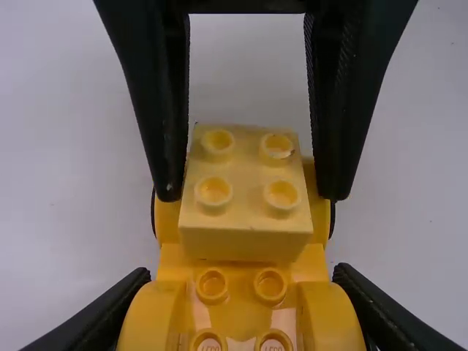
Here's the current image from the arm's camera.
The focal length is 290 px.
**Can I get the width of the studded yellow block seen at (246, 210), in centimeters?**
3.2

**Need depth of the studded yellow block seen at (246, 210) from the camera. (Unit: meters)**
0.073

